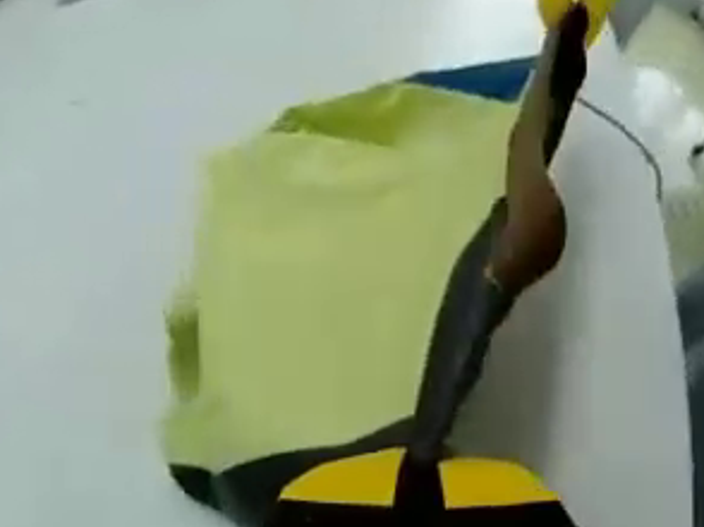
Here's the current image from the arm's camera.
The real-world distance between the point at (563, 465) and the point at (319, 144) is approximately 26.5cm.
The image puts the point at (61, 233) at a depth of 34.4cm.
In camera coordinates, the point at (319, 144) has a depth of 35.8cm.
Comparing the point at (676, 176) and the point at (487, 370), the smaller distance from the camera belongs to the point at (487, 370).
Of the point at (563, 465) and the point at (592, 51), the one farther from the camera is the point at (592, 51).
The scene depth at the point at (618, 243) is 36.7cm.
